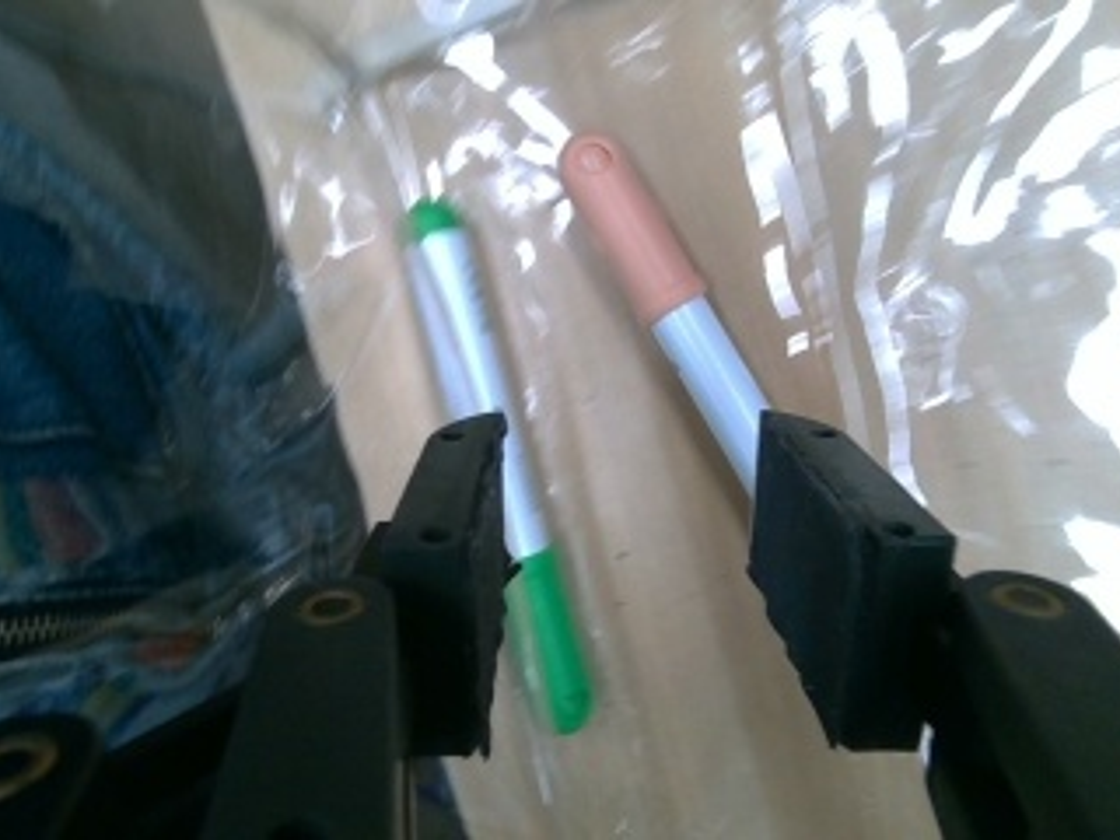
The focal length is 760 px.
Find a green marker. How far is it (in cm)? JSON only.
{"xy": [439, 253], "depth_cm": 18.4}
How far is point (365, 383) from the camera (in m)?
0.20
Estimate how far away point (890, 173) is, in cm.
17.9
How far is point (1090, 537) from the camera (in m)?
0.18
